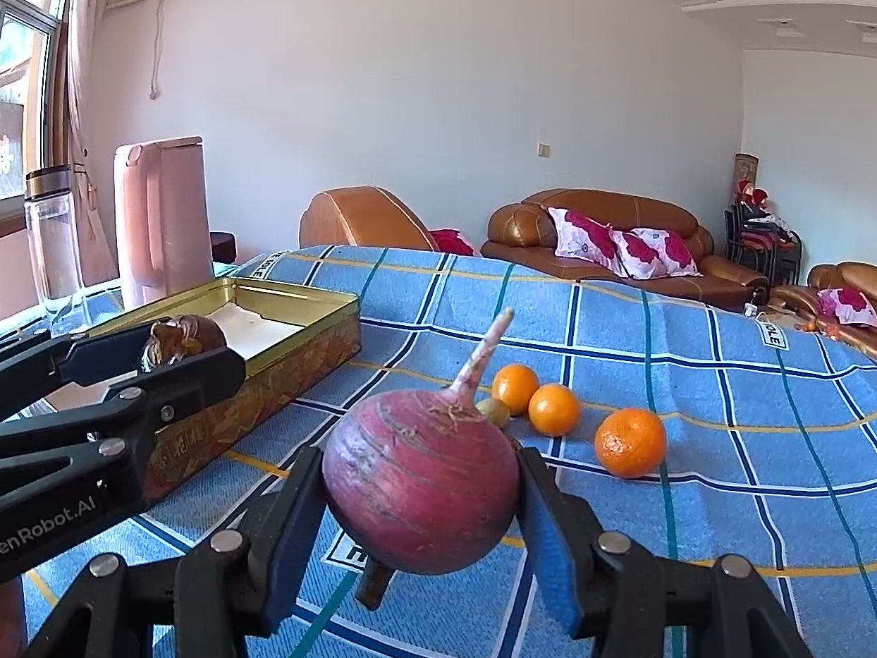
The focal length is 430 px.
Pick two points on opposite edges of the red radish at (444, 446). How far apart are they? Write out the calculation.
Physical size: about 4.2 cm
Edge pixels: (408, 390), (502, 536)
Size in pixels = sqrt((502 - 408)^2 + (536 - 390)^2) = 174 px
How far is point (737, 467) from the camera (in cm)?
24.6
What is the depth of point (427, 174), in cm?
259.3
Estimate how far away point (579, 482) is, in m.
0.25
